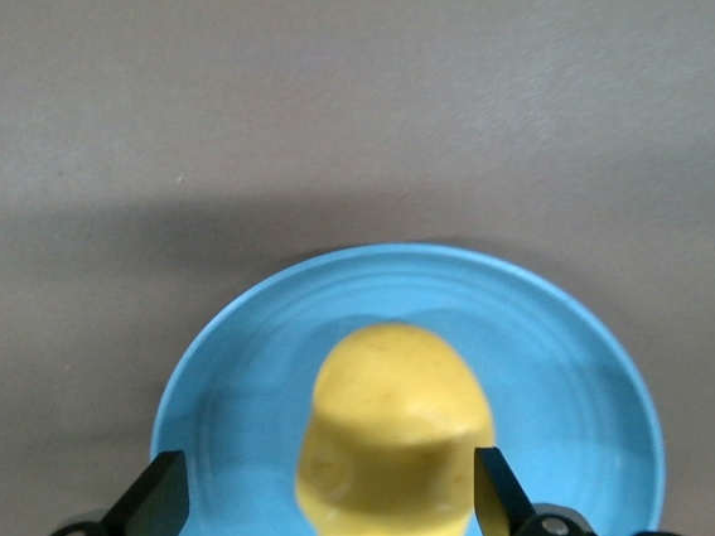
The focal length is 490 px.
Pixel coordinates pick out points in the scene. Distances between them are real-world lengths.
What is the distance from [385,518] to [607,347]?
10.1cm

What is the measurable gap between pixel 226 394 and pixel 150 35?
142 mm

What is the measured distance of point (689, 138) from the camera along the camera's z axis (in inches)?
6.95

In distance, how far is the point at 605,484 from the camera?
0.622ft

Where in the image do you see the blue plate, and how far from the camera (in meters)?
(576, 396), 0.187 meters

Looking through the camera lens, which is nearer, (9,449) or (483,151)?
(483,151)

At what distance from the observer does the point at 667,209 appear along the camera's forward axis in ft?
0.60

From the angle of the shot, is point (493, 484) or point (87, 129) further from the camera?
point (87, 129)

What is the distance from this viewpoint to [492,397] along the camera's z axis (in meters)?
0.20

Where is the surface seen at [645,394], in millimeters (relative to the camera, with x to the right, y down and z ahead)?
(105, 46, 175)

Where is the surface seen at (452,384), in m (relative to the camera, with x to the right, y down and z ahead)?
(0.034, 0.042, 0.173)

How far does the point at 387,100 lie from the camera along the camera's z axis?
182mm

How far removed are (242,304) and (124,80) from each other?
0.317 ft

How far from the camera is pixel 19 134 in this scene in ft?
0.64

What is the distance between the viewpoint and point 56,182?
0.649ft

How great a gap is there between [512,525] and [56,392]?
0.659 ft

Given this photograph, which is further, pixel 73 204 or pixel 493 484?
pixel 73 204

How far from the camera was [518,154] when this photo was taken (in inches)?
7.17
